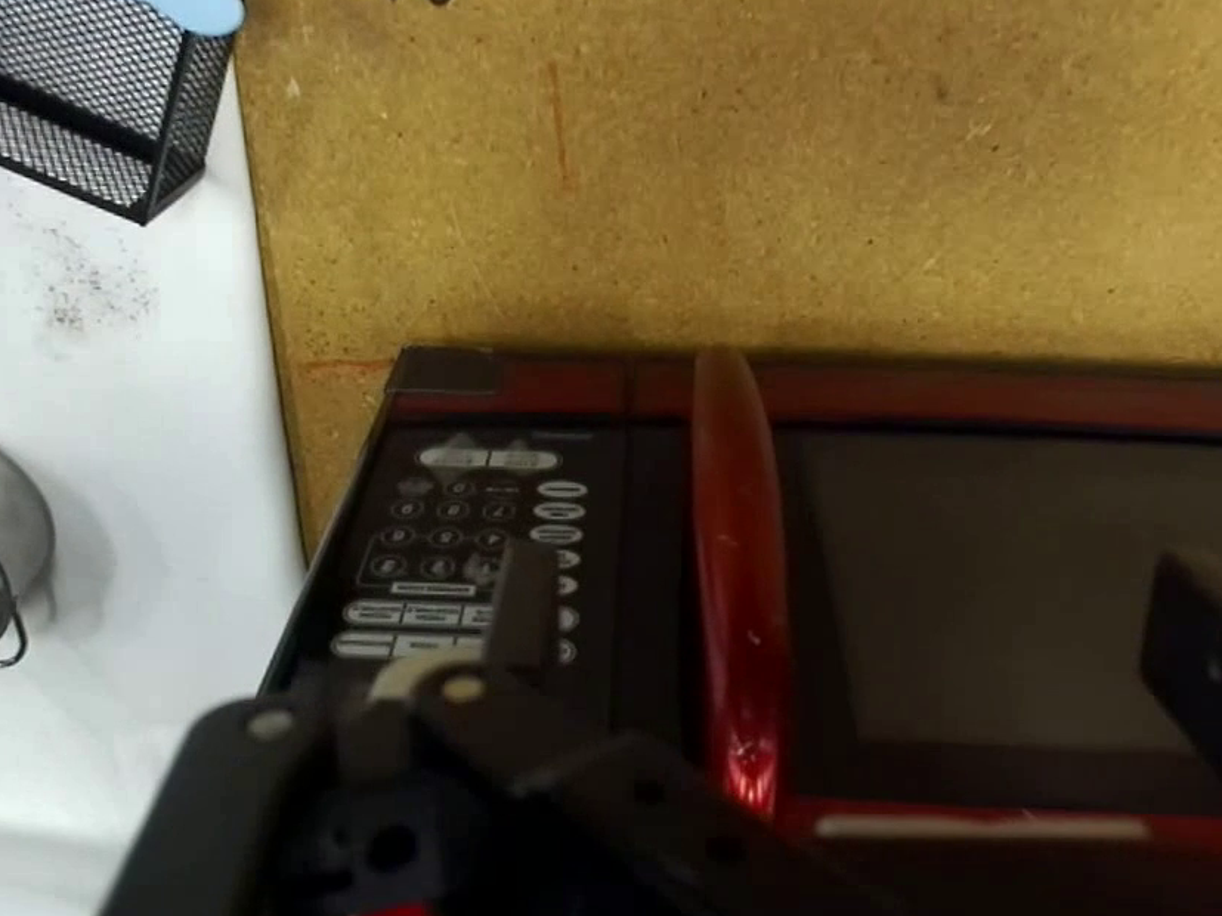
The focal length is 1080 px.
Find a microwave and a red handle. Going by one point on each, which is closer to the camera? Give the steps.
Microwave: at (857, 538), depth: about 37.4 cm
Red handle: at (733, 449), depth: about 33.0 cm
Depths: 33.0 < 37.4
Closer: red handle
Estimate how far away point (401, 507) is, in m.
0.373
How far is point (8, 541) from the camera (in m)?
0.504
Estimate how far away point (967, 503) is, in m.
0.394
